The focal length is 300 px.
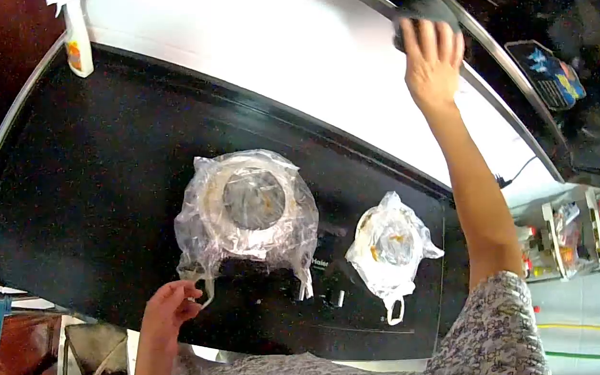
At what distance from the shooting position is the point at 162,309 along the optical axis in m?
0.36

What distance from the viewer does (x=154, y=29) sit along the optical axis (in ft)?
1.81

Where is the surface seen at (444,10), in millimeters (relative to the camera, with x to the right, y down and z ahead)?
(171, -220, 278)

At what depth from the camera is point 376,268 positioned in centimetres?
71.4

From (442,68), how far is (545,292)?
1098mm

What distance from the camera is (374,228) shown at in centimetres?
73.3

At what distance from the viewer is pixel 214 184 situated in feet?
1.95

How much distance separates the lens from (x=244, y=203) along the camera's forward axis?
23.31 inches

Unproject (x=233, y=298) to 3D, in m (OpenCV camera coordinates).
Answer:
(-0.157, 0.256, 0.641)

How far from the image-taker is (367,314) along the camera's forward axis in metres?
0.71

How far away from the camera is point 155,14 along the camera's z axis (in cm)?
52.7

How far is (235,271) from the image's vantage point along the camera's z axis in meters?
0.61

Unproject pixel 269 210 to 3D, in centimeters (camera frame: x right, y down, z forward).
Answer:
(-6.4, 4.8, 62.4)
